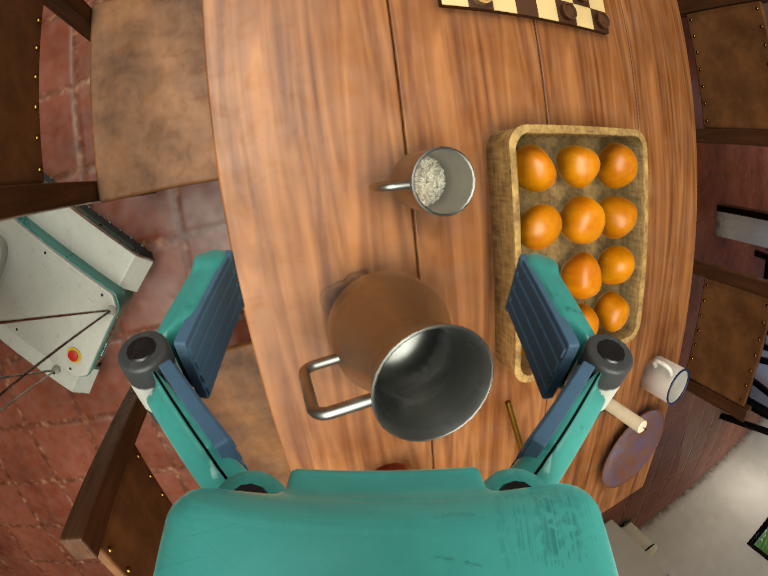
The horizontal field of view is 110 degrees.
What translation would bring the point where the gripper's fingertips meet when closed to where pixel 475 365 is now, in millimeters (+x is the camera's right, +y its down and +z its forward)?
(89, 77, 229)

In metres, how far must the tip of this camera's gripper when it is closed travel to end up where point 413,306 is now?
0.25

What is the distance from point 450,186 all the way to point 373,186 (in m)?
0.10

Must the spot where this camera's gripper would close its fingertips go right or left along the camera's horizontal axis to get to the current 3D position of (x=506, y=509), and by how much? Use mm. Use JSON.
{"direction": "right", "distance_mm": 21}

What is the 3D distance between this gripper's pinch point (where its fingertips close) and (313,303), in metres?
0.33

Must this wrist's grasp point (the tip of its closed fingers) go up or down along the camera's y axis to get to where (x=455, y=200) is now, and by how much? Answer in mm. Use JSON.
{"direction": "up", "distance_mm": 92}

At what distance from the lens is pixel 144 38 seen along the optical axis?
1.780 ft

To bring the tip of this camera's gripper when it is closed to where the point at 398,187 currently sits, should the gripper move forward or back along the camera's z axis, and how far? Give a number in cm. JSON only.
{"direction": "forward", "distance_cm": 24.6}

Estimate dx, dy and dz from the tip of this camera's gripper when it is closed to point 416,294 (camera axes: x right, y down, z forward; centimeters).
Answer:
(3.6, 1.0, 26.6)

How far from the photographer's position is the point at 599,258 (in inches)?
21.31

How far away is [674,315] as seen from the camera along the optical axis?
692mm

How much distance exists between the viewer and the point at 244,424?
0.80 m

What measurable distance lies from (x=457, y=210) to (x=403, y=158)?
0.09 m

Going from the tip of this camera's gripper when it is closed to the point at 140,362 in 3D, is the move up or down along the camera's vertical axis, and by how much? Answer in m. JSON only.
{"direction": "down", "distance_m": 0.022}

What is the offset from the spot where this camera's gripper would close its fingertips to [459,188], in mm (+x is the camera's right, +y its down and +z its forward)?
(86, -106, 288)

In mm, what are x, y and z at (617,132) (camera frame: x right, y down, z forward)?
(323, -215, 457)

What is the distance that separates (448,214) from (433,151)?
71 mm

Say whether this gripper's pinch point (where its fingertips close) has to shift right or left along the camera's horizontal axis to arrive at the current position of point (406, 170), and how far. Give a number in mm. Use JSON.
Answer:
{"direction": "right", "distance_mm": 26}

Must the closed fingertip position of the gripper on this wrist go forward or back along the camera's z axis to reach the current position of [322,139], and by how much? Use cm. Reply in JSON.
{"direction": "forward", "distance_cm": 27.7}

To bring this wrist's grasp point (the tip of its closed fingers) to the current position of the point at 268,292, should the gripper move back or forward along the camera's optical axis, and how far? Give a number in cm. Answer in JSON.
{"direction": "forward", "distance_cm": 30.4}
